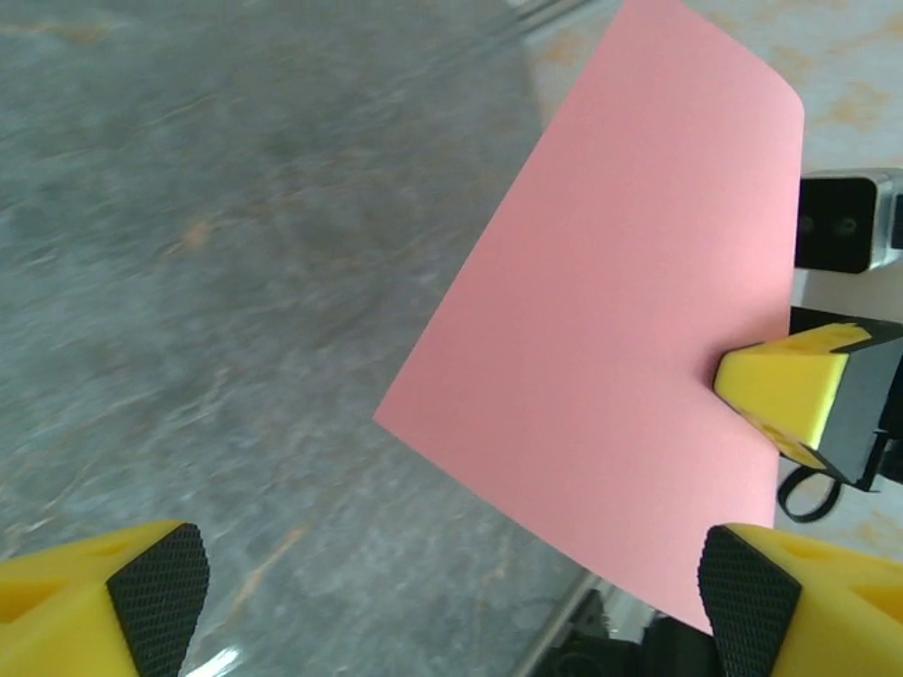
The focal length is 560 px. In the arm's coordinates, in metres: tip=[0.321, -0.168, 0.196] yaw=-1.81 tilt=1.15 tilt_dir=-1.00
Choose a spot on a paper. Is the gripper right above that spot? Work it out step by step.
Paper: at (631, 260)
Where the gripper would land: (2, 521)
Gap right in the picture ≈ 0.096 m
Gap up in the picture ≈ 0.084 m
Picture right, in the arm's axes = (cos(yaw), sin(yaw)) = (cos(-1.81), sin(-1.81)) = (-0.237, -0.972)
Picture up, in the arm's axes = (-sin(yaw), cos(yaw)) = (0.972, -0.237)
Move = gap right · picture right + gap up · picture up = 0.096 · (-0.237, -0.972) + 0.084 · (0.972, -0.237) = (0.059, -0.113) m
New position = tip + move = (0.321, -0.168) + (0.059, -0.113) = (0.380, -0.281) m
Length of the move = √(0.059² + (-0.113)²) = 0.127 m
Lined up (within 0.02 m)? 0.127 ≥ 0.02, so no
